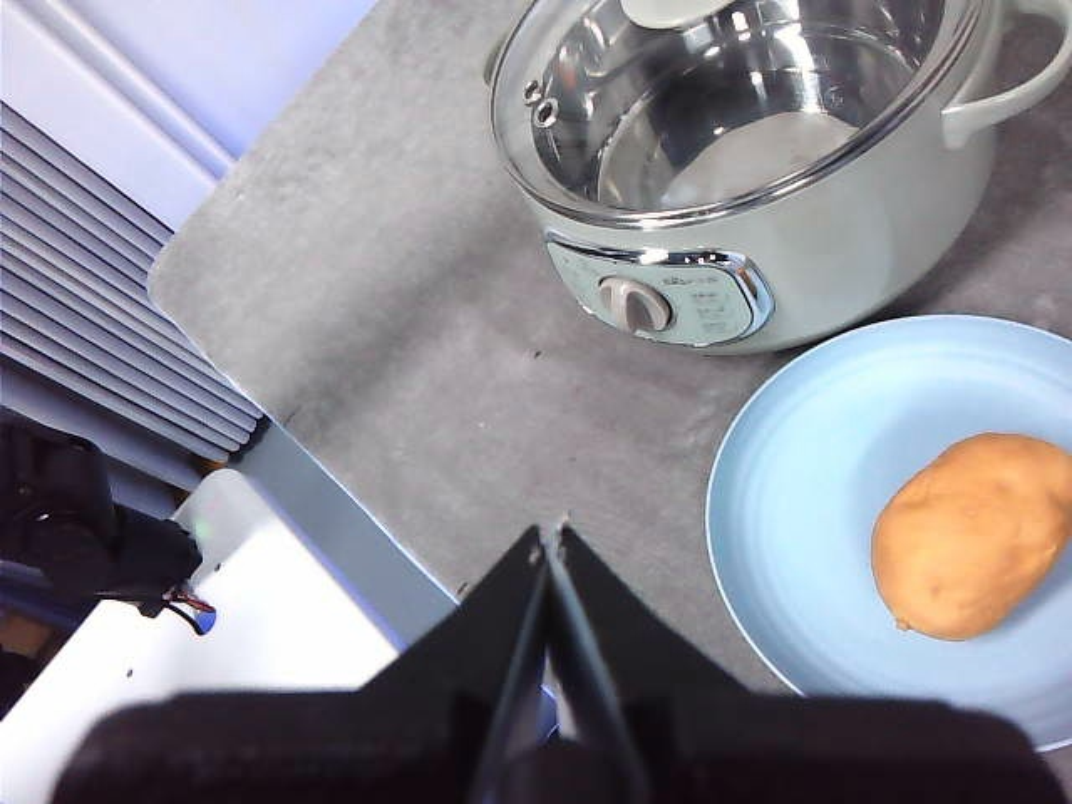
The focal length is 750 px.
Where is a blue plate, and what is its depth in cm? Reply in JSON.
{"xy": [865, 409], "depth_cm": 38.3}
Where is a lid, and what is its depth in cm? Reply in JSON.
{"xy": [627, 124], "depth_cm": 46.8}
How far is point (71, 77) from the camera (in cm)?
112.4
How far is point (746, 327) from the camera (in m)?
0.37
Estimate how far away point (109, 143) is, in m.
1.20
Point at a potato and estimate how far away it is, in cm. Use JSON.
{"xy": [977, 528], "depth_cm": 29.0}
